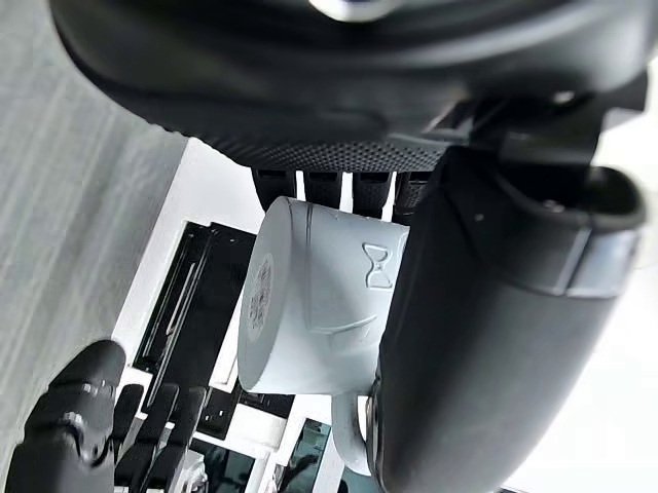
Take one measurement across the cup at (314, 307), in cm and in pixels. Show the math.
Physical size ≈ 6.2 cm
Edges: (294, 394), (337, 210)
Apparent size = √((337 - 294)² + (394 - 210)²) = 189 px
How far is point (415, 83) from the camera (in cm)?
4.3
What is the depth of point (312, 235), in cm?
9.4
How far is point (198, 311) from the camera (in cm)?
84.1
